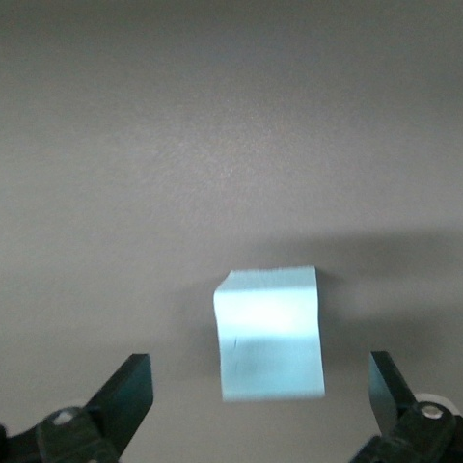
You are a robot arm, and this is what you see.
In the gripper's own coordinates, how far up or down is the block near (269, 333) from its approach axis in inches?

0.2 inches up

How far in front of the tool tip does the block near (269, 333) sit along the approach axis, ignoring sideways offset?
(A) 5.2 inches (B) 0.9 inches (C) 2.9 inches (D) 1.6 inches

D

